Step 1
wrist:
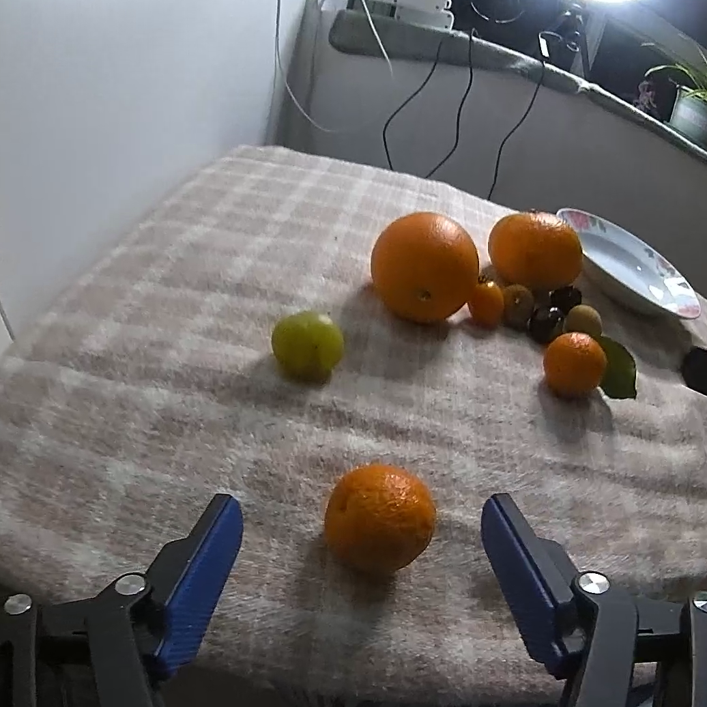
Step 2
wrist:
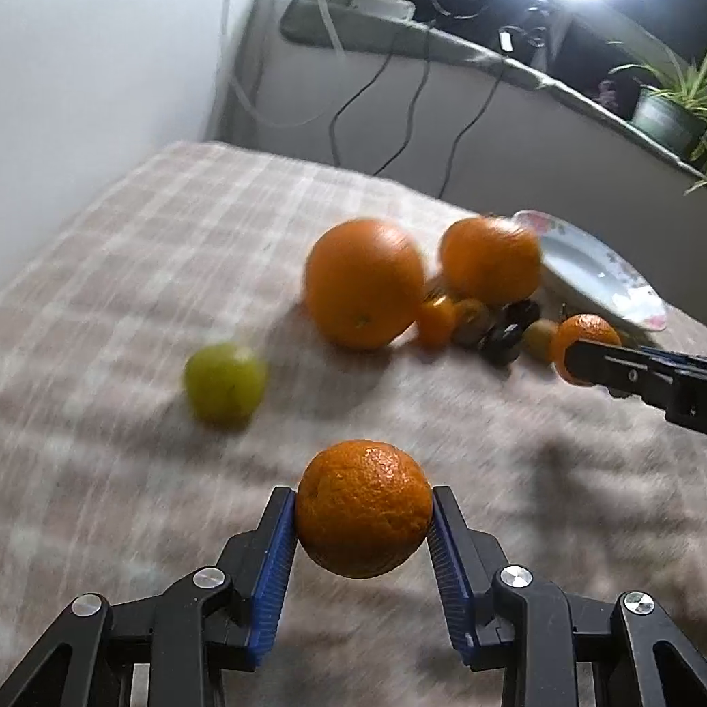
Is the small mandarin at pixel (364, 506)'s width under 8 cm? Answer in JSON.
{"value": true}
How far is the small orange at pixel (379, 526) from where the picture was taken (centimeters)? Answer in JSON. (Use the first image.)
{"value_cm": 12.7}
